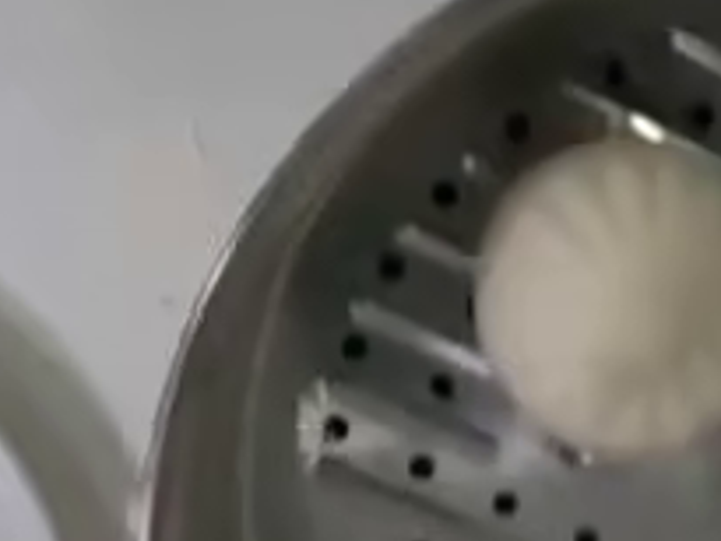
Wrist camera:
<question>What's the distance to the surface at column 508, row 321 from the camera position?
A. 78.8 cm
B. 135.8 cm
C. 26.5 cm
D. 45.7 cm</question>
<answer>C.</answer>
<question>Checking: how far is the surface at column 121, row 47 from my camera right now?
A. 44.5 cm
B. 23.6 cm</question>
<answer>A.</answer>
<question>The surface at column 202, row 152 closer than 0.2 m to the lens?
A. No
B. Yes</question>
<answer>A.</answer>
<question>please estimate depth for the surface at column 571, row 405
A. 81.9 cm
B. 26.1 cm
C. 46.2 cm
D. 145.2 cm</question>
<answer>B.</answer>
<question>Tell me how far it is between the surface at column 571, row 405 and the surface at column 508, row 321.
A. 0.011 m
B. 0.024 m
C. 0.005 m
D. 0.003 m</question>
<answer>B.</answer>
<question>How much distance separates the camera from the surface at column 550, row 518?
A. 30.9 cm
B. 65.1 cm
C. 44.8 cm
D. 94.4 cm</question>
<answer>A.</answer>
